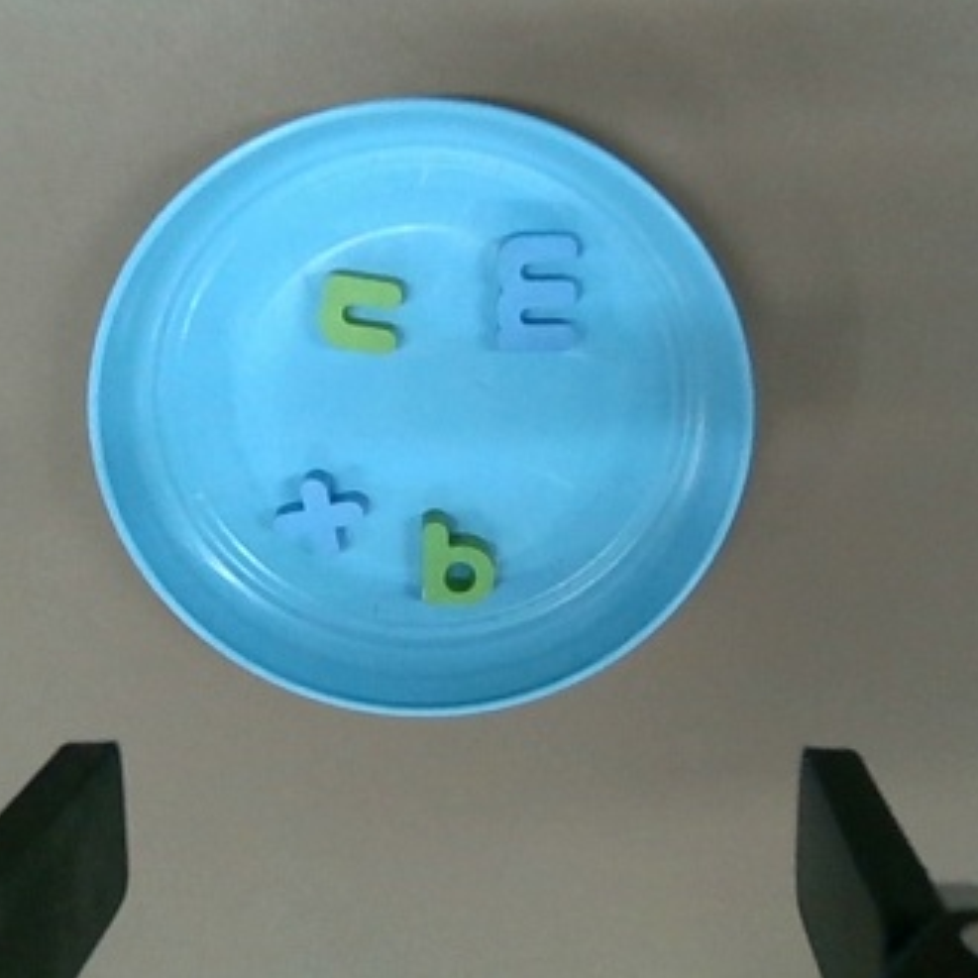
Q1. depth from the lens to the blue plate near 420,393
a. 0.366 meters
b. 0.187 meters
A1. a.

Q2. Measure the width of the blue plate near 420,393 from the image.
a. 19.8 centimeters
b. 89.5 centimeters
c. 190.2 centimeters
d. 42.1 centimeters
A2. a.

